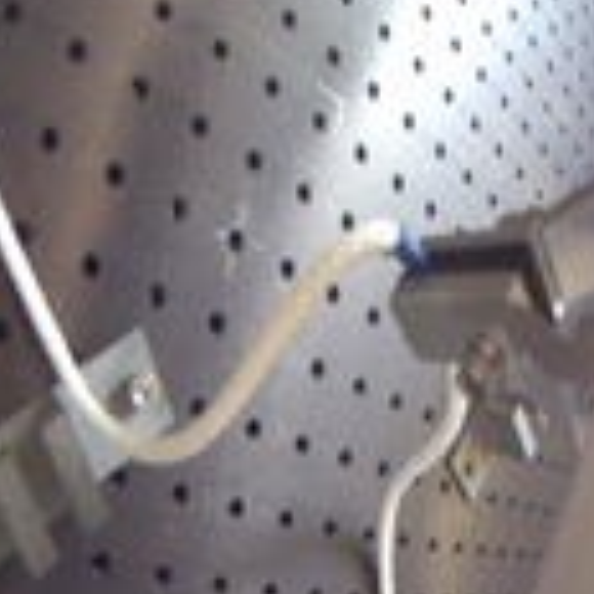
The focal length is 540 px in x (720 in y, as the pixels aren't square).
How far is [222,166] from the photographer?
0.641 feet

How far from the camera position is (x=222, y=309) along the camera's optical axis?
0.197 m

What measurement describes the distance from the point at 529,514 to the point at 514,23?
0.243 m

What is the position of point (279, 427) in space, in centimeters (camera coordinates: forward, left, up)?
(21.2, 0.7, -3.9)

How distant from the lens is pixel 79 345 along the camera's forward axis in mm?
167

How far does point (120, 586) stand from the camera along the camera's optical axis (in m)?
0.175

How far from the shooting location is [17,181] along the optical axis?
153 millimetres

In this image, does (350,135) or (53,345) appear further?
(350,135)

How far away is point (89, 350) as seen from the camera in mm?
169

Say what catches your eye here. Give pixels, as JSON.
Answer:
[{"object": "cable", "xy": [263, 345]}]

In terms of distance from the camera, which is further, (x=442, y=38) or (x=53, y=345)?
(x=442, y=38)

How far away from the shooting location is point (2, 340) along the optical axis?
16.3 cm

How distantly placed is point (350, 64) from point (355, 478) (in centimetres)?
13.9

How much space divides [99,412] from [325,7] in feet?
0.508

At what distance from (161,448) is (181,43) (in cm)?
10.8

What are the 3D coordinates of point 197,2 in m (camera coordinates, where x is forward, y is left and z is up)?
(0.187, 0.037, 0.082)

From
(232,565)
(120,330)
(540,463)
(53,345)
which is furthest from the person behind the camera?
(540,463)

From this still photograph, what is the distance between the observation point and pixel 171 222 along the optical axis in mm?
185
